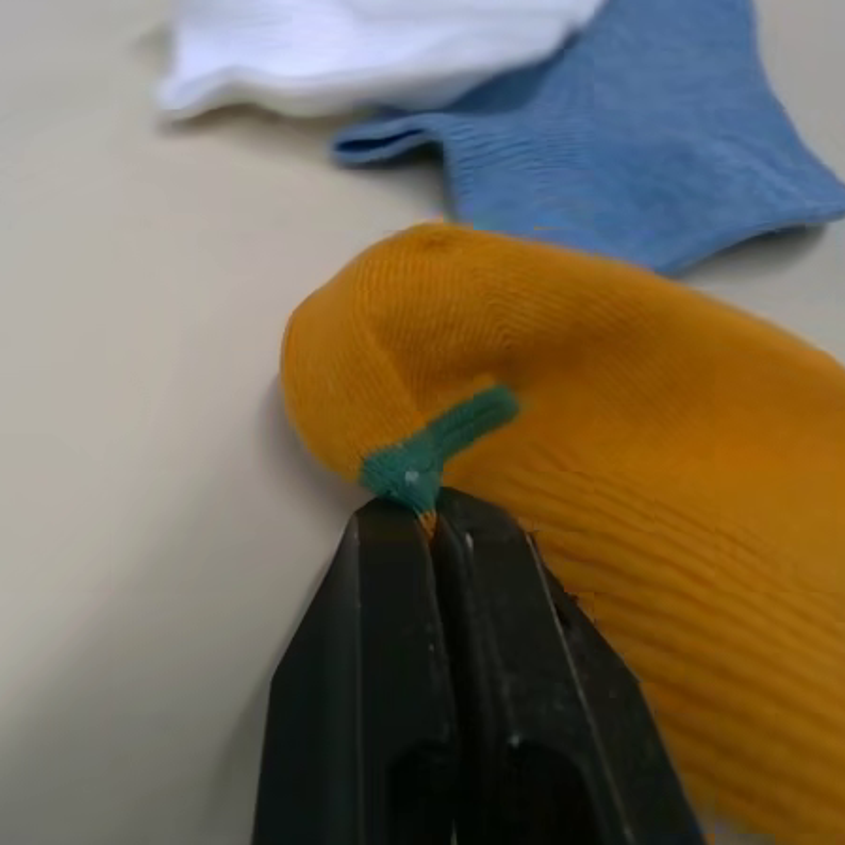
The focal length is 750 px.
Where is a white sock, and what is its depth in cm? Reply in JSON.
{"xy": [304, 53], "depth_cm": 17.2}
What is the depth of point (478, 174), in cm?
15.0
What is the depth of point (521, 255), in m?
0.106
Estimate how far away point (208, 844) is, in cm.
8.3
